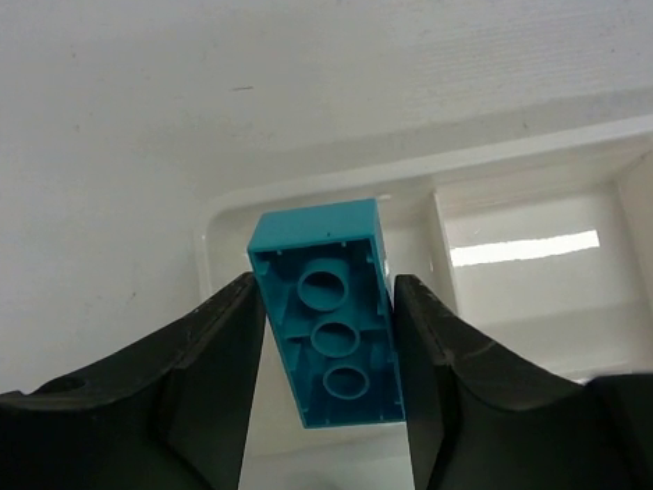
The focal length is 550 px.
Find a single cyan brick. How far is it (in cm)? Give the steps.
Position in the image: (329, 327)
Endpoints: (270, 326), (389, 310)
Size in pixels = sqrt((389 - 270)**2 + (326 - 310)**2) = 120 px
Real size ~ 3.1 cm
Distance from the camera = focal length * real size / size in pixels = 550 * 3.1 / 120 = 14.2 cm
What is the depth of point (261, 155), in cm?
26.6
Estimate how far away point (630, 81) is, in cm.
25.8
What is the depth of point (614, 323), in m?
0.235
